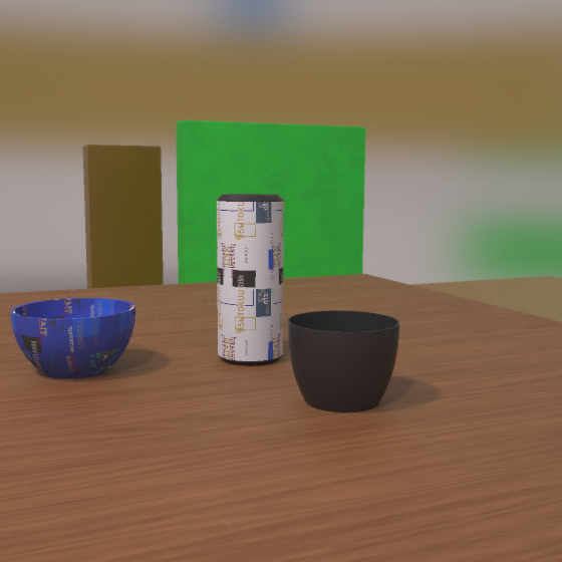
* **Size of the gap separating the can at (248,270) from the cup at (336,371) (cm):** 6.6 cm
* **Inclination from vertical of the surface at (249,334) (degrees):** 0 deg
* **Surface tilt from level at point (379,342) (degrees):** 88 deg
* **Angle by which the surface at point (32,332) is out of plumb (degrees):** 7 deg
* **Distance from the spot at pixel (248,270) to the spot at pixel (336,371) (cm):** 14.1 cm
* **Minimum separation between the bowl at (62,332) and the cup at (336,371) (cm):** 12.9 cm
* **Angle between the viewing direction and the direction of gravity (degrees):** 82 deg
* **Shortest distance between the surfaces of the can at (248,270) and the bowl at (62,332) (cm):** 6.5 cm
